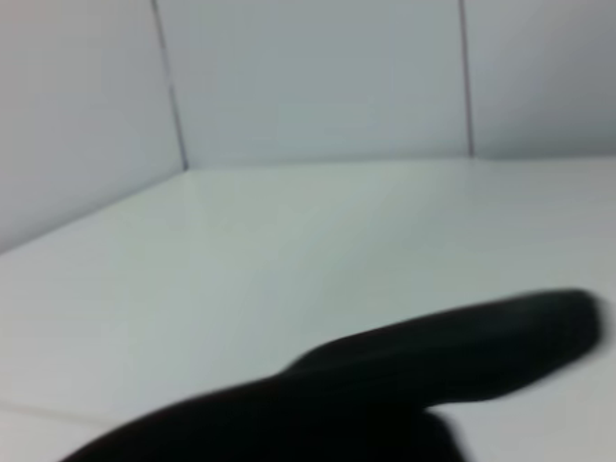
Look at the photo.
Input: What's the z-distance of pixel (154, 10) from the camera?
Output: about 106.9 cm
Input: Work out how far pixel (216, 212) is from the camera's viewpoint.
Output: about 91.1 cm
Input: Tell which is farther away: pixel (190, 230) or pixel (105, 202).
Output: pixel (105, 202)
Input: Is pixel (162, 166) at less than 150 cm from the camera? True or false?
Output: true
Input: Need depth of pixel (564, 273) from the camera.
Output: about 59.0 cm
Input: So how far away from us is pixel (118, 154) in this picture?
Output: about 103.0 cm
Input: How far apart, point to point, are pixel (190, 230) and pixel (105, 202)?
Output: about 20.2 cm
